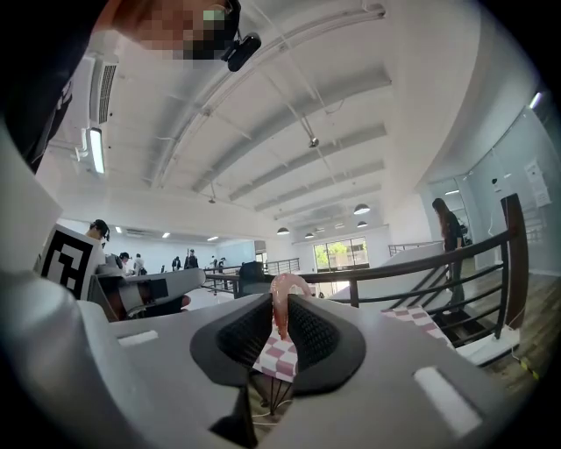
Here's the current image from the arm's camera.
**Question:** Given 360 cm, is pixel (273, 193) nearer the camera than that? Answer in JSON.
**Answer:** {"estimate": false}

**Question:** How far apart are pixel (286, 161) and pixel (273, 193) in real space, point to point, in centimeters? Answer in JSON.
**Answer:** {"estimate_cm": 173.1}

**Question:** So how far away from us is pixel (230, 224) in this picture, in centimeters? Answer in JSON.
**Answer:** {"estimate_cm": 500.1}

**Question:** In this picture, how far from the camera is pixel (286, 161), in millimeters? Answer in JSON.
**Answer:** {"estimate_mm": 3479}

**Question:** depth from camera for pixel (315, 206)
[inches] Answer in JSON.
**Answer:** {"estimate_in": 229.3}

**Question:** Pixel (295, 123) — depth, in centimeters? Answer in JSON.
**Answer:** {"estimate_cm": 204.5}

